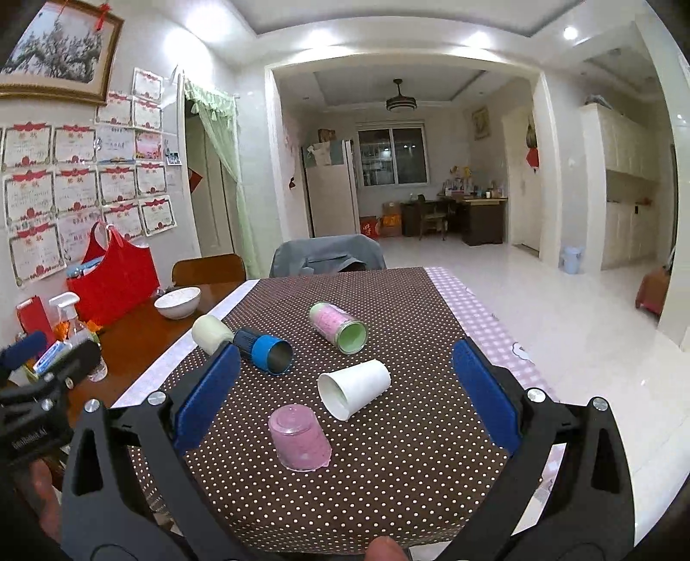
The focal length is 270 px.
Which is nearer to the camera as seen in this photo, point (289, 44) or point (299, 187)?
point (289, 44)

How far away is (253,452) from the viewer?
0.895 feet

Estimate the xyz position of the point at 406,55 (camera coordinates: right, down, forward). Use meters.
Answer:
(0.613, -2.155, 2.028)

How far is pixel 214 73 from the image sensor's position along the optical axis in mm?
1724

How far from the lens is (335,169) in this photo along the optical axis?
153.81 inches

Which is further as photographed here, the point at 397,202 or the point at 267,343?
the point at 397,202

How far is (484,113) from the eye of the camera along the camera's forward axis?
3695 mm

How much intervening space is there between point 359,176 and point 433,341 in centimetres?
501.1

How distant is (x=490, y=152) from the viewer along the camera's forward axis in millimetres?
3837

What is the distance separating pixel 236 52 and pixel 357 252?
2410 millimetres

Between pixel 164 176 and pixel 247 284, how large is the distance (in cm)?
102.1

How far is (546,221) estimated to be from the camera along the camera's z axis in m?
2.637

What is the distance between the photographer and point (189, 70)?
1.354 meters

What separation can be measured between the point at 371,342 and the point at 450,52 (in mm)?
2927

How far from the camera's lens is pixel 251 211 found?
251.6cm

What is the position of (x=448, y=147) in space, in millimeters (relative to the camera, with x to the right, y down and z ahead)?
(2088, -2446, 4756)

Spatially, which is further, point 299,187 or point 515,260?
point 299,187

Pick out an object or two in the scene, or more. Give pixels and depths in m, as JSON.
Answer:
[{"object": "brown dotted tablecloth", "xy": [388, 475], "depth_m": 0.235}, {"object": "cream cup", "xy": [210, 333], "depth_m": 0.480}, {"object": "pink cup", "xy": [299, 437], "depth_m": 0.243}, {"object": "white paper cup", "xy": [354, 387], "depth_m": 0.324}, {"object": "pink-and-green cup", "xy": [338, 326], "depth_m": 0.480}, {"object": "blue cup", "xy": [264, 348], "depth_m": 0.430}]
